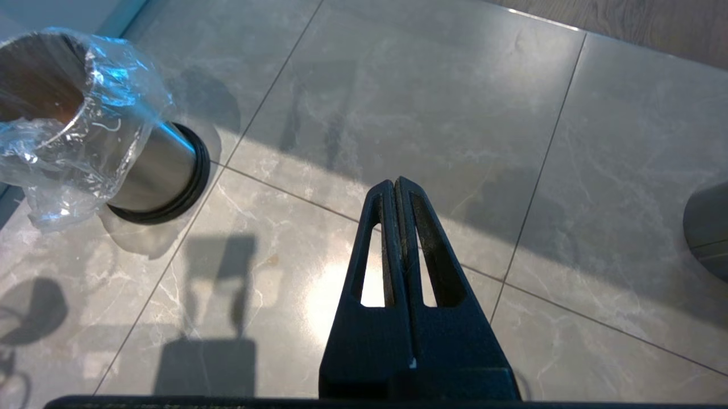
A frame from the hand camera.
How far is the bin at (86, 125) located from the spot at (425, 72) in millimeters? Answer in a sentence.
That's roughly 599 millimetres.

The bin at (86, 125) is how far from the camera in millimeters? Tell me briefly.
About 461 millimetres.

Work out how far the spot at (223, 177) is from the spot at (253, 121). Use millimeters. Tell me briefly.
About 133 millimetres.

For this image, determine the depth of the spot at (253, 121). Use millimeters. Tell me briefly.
Looks like 761 millimetres.

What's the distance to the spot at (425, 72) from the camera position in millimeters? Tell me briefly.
770 millimetres or so.

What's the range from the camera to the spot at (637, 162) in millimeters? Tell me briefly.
Depth: 685 millimetres.

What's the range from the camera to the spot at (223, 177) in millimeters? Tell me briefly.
Roughly 732 millimetres.

